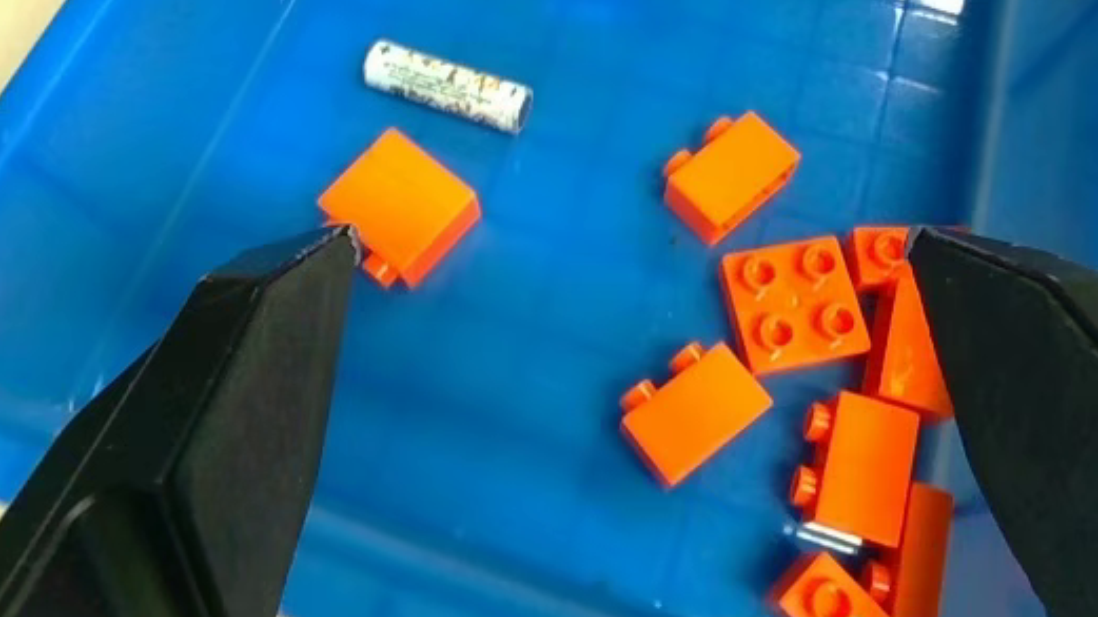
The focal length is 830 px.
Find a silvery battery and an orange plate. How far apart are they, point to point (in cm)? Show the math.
Silvery battery: at (456, 89), depth ≈ 21.1 cm
Orange plate: at (409, 209), depth ≈ 19.8 cm
Gap in the image plane ≈ 3.2 cm
Depth gap = 21.1 - 19.8 = 1.3 cm
Straight-line distance = sqrt(gap in the image plane^2 + depth gap^2) = sqrt(3.2^2 + 1.3^2) = 3.5 cm
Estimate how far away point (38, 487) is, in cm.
5.9
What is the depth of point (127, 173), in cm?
19.3
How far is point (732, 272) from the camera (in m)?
0.197
